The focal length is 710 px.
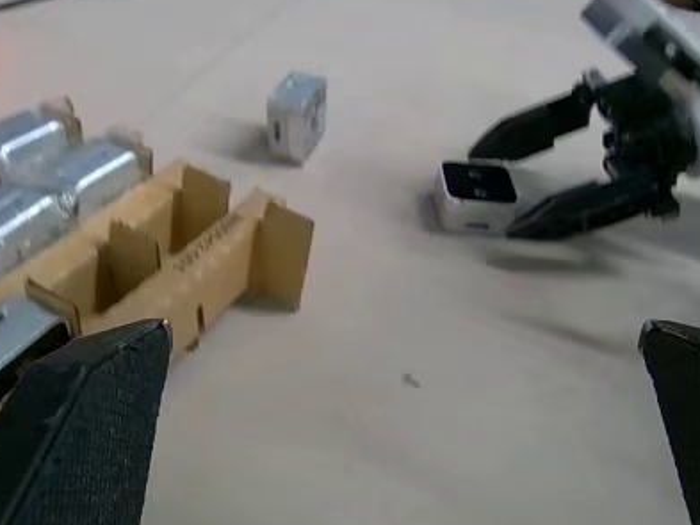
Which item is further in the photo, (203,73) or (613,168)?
(203,73)

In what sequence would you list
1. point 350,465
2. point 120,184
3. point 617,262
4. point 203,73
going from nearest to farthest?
point 350,465
point 120,184
point 617,262
point 203,73

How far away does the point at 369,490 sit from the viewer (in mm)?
252

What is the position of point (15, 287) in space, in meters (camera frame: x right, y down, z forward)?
(-0.121, 0.009, 0.250)

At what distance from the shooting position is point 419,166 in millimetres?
425

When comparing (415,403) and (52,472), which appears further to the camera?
(415,403)

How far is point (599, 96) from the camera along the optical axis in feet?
1.28

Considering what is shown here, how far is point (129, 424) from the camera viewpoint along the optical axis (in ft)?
0.28

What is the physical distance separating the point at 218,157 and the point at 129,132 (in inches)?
3.32

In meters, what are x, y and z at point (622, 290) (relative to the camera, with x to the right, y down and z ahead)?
(0.140, 0.015, 0.360)

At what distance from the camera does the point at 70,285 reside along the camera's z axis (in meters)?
0.27

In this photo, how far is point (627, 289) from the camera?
0.36 meters

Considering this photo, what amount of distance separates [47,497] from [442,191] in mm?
328

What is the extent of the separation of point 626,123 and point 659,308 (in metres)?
0.10

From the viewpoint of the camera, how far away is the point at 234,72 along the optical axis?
49.4 centimetres

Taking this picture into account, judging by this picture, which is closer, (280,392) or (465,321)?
(280,392)

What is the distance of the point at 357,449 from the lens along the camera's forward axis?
0.871 feet

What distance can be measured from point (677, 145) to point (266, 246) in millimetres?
213

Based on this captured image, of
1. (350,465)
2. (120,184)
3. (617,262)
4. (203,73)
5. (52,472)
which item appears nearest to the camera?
(52,472)

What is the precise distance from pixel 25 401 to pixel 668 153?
1.156 feet

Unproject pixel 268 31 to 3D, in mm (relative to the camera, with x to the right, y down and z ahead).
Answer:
(-64, -181, 555)

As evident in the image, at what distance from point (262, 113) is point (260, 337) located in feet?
0.65

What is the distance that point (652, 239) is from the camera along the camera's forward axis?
0.40m
